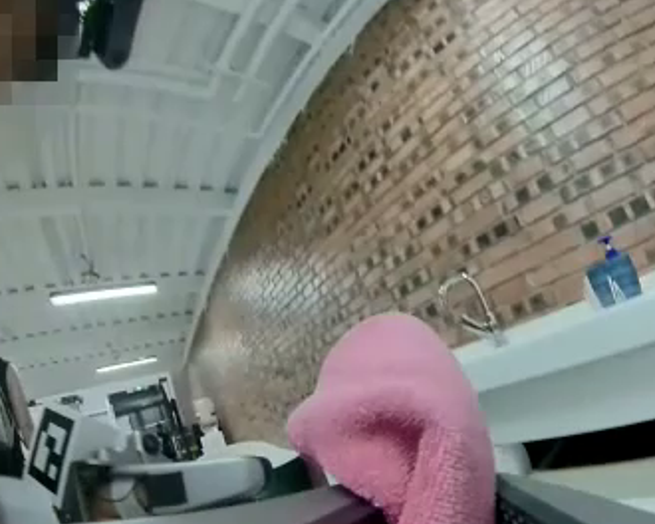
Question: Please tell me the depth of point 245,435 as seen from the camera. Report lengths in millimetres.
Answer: roughly 3455 millimetres

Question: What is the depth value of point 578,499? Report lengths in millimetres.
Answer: roughly 45 millimetres

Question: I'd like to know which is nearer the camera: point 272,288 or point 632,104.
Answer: point 632,104

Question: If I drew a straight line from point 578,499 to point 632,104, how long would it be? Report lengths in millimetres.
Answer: roughly 955 millimetres

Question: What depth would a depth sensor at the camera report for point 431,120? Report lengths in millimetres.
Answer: roughly 1076 millimetres

